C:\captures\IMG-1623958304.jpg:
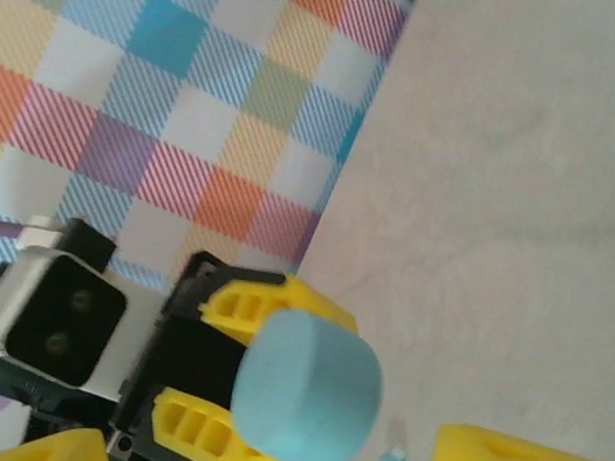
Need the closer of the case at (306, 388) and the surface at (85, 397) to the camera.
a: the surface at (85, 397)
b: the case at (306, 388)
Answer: b
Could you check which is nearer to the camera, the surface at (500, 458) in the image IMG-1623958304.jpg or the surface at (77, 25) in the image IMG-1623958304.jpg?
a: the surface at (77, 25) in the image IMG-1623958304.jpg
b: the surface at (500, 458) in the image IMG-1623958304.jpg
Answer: b
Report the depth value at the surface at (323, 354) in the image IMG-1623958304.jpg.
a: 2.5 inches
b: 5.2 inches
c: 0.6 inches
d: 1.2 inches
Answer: b
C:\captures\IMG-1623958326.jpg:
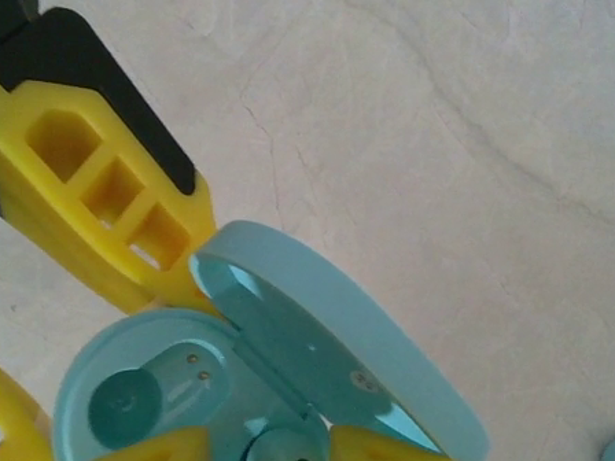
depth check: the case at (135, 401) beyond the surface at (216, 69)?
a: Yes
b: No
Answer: b
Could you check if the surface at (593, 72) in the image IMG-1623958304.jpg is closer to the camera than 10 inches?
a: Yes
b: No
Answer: b
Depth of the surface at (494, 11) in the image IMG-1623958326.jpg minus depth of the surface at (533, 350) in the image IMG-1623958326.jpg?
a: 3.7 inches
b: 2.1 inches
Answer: b
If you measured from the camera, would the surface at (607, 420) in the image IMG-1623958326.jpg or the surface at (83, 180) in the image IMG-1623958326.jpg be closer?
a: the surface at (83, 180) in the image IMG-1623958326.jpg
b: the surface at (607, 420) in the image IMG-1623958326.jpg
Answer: a
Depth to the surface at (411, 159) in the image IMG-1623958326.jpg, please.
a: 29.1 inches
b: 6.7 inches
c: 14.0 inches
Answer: c
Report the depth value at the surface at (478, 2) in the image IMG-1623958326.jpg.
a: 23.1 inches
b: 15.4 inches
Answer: b
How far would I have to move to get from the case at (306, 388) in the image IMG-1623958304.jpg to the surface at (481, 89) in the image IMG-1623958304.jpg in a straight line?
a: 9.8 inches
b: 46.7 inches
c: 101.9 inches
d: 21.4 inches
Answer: d
